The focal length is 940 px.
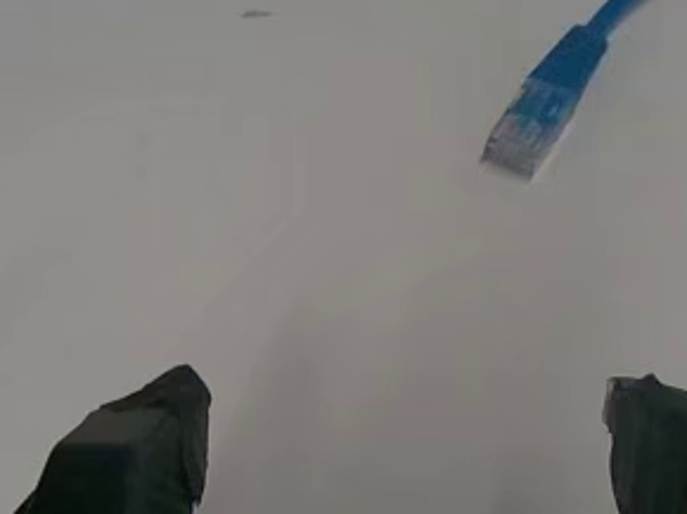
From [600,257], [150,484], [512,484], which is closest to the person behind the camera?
[150,484]

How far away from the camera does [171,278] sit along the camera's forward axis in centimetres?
18.8

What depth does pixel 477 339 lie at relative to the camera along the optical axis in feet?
0.582

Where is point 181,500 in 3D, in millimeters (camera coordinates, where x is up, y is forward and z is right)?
(-24, 90, -16)

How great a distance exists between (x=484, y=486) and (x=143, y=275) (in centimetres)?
7.9

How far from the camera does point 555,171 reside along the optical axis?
7.90 inches

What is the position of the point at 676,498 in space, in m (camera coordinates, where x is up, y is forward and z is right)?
(-0.022, 0.082, 0.030)

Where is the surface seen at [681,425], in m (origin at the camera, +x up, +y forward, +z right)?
(-0.015, 0.084, 0.031)

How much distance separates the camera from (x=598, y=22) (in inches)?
8.68

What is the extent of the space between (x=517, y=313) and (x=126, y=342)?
0.248 ft

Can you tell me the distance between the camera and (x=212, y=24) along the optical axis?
230 mm

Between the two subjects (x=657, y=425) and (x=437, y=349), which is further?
(x=437, y=349)

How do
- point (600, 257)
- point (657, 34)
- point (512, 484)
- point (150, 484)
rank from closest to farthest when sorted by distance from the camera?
point (150, 484) < point (512, 484) < point (600, 257) < point (657, 34)

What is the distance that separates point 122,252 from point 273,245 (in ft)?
0.102

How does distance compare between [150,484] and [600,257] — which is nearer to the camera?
[150,484]

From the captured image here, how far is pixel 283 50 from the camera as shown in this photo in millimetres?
224

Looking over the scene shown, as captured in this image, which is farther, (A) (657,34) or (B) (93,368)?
(A) (657,34)

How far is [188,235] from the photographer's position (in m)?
0.194

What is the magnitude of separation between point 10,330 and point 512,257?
0.100 m

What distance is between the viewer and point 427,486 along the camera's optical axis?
158mm

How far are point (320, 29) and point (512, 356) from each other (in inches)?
3.83

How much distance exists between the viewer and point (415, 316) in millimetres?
181

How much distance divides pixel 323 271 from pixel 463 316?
0.029 m
